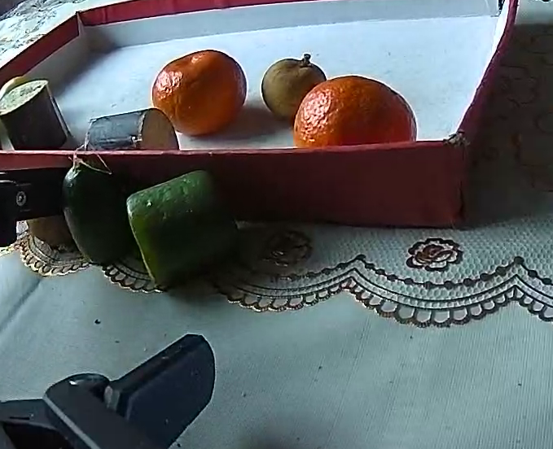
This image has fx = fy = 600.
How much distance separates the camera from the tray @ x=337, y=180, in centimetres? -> 19.5
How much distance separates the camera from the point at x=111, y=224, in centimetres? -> 22.1
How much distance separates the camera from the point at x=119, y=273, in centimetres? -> 22.5
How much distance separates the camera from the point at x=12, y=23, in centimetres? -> 62.1
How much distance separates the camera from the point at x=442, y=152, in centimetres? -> 17.8
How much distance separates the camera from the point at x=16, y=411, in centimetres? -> 9.0
